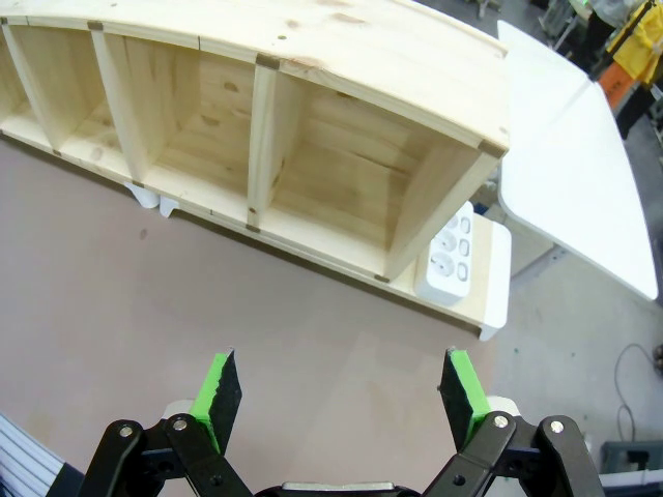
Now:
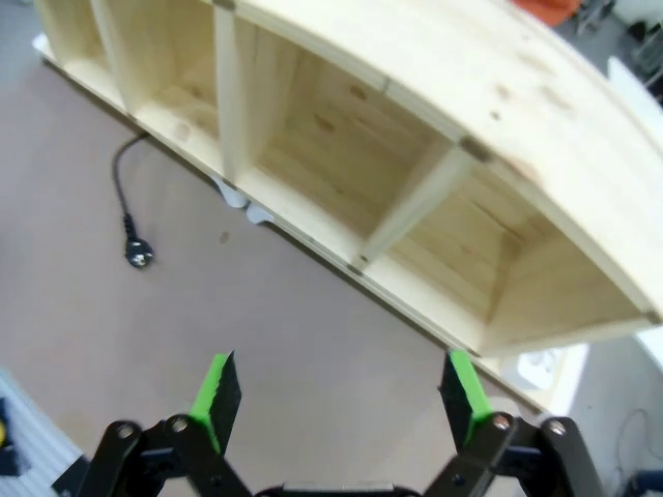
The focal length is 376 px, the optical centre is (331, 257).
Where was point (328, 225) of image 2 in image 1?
[224, 196]
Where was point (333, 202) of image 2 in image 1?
[225, 178]
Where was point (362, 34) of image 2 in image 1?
[182, 18]
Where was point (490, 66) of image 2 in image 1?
[283, 12]
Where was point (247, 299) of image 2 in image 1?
[170, 279]
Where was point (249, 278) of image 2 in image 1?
[169, 261]
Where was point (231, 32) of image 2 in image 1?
[105, 47]
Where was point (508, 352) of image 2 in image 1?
[407, 262]
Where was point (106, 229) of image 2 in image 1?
[47, 249]
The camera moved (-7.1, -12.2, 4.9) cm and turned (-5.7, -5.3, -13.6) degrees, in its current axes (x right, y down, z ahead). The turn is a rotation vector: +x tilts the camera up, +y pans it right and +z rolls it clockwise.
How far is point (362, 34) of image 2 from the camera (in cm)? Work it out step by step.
Same point in image 1: (182, 18)
Lens distortion: too large to triangulate
Depth by eye ~ 20.4 cm
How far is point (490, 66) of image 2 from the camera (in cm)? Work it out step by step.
Same point in image 1: (283, 12)
Lens distortion: too large to triangulate
Depth by eye ~ 22.1 cm
